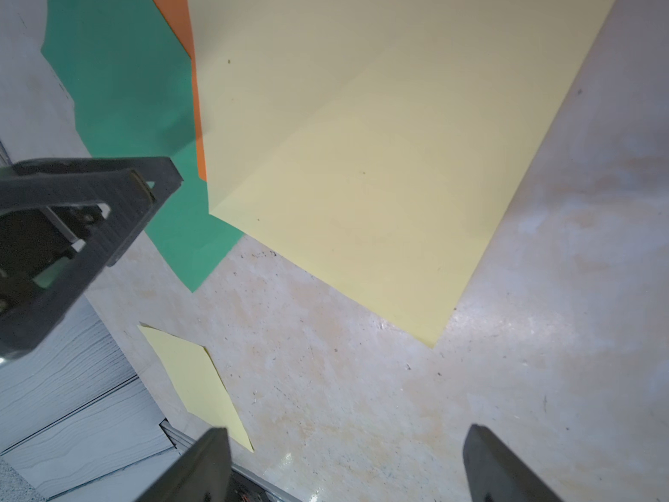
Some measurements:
1. Is the closest approach of the TCP's axis to the yellow paper at <379, 109> within 5 centimetres? Answer yes or no.
no
2. does the tool need to go right to center on the green sheet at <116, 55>
Answer yes or no.
no
3. Along the direction of approach, how far does the yellow paper at <379, 109> lie ahead of the tips?
about 8.7 centimetres
4. how far is the green sheet off the gripper line vertically in the hand cam
up 12.4 centimetres
